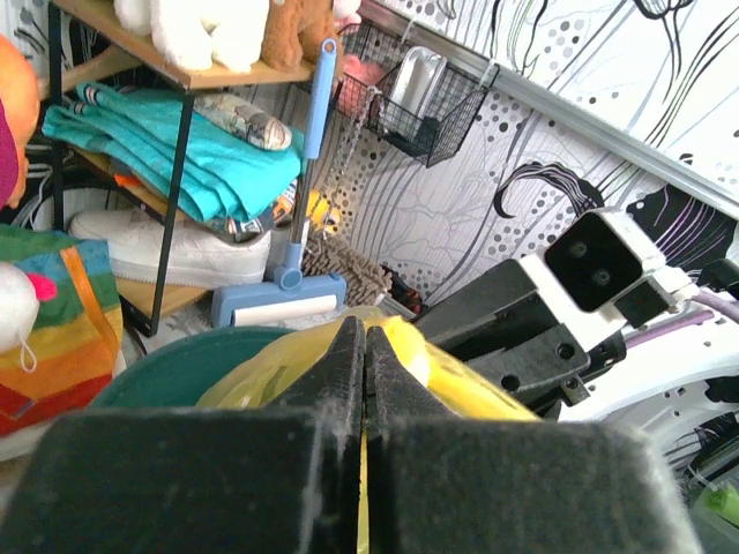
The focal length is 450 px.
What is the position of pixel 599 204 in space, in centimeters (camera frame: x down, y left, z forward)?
(-12.9, -37.5, 72.6)

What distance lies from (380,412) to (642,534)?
0.051m

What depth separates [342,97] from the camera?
699 mm

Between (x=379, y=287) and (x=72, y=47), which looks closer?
(x=72, y=47)

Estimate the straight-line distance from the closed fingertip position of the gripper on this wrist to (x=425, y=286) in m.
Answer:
0.822

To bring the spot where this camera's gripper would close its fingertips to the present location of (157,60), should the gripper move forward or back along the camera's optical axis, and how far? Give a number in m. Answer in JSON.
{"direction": "forward", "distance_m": 0.286}

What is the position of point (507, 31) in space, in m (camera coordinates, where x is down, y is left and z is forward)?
(-0.397, -0.217, 0.699)

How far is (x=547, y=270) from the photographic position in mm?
242

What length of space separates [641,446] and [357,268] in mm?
814

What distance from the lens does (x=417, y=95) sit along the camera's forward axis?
26.16 inches

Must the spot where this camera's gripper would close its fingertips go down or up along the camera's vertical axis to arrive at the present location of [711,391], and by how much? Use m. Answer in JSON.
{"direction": "down", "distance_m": 0.084}

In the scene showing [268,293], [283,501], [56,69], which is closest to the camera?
[283,501]

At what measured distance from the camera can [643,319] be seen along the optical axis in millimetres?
227

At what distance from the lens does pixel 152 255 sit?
2.110 ft

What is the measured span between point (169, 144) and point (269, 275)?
0.933 ft

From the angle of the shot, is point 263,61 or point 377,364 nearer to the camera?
point 377,364

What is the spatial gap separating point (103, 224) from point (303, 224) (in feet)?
0.946

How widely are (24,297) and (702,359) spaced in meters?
0.648

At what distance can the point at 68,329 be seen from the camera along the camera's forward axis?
54.0 cm

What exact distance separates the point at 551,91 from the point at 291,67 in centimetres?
41.1

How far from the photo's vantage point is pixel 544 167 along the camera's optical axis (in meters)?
0.749

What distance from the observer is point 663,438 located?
1.507 ft

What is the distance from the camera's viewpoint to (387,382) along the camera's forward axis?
9.4cm

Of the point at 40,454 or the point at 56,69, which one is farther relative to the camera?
the point at 56,69

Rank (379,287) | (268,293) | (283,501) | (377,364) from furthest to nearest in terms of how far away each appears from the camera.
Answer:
(379,287)
(268,293)
(377,364)
(283,501)

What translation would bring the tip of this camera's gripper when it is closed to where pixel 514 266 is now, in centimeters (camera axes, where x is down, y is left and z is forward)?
(-2.5, -7.7, 8.4)

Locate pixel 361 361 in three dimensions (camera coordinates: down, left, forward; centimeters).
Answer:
(1.9, 0.2, 11.0)
